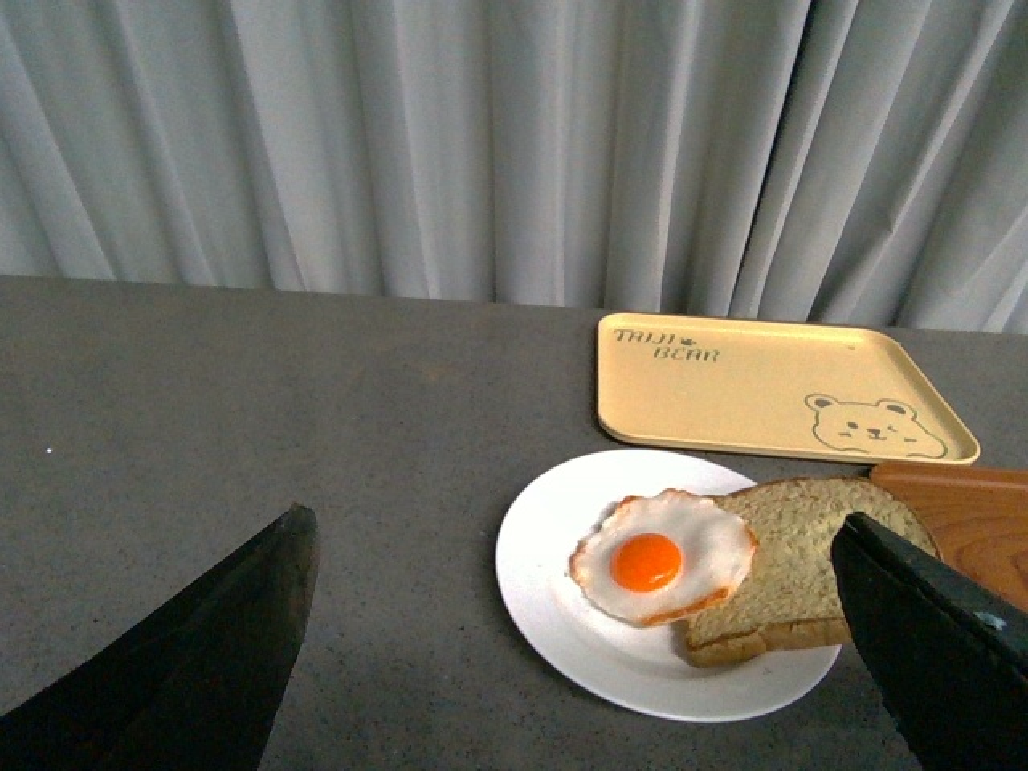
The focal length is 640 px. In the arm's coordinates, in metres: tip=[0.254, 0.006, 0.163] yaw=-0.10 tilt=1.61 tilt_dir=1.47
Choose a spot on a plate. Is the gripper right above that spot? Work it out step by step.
Plate: pixel (562, 628)
Where the gripper would land: below the image
Gap right in the image: about 0.024 m
Gap up in the image: about 0.171 m
Image right, in the arm's axes = (cos(yaw), sin(yaw)) = (cos(-0.10), sin(-0.10)) = (0.995, -0.100)
Image up, in the arm's axes = (-sin(yaw), cos(yaw)) = (0.100, 0.995)
Move = gap right * image right + gap up * image up = 0.024 * (0.995, -0.100) + 0.171 * (0.100, 0.995) = (0.041, 0.168) m
New position = tip + move = (0.254, 0.006) + (0.041, 0.168) = (0.295, 0.174) m
Distance to move = sqrt(0.041^2 + 0.168^2) = 0.173 m
Lined up (within 0.02 m)? 0.173 >= 0.02, so no
